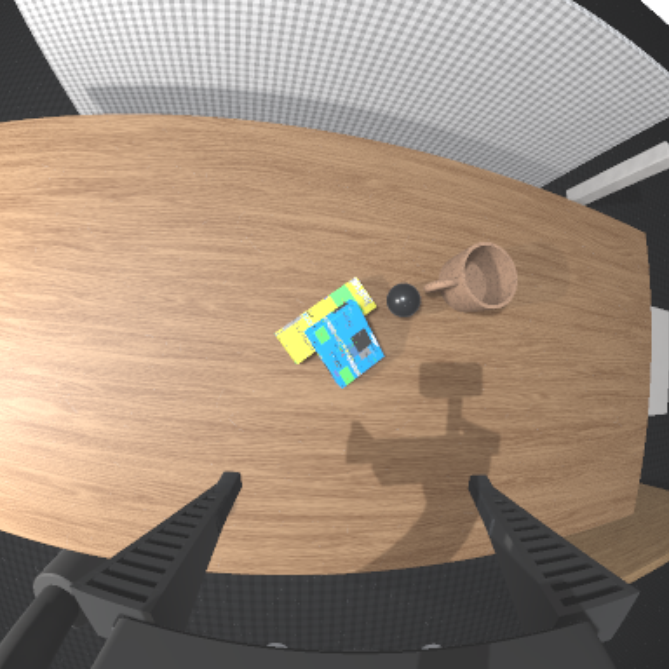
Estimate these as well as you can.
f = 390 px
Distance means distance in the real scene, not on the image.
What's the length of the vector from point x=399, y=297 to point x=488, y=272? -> 5.6 inches.
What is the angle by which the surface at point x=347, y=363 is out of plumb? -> 65°.
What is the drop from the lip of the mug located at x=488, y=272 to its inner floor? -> 2.4 inches.
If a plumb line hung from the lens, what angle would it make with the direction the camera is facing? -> 11°.
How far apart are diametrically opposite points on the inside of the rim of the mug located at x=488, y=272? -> 2.8 inches.
